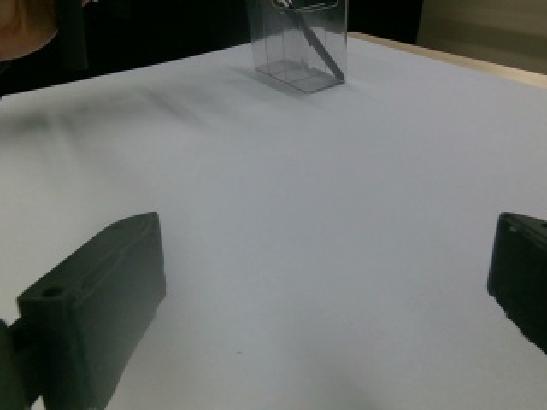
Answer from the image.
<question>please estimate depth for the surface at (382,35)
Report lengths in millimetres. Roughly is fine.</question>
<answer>1238</answer>
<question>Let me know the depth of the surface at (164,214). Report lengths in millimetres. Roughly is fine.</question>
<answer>265</answer>
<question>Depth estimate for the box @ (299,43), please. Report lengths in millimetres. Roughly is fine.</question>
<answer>385</answer>
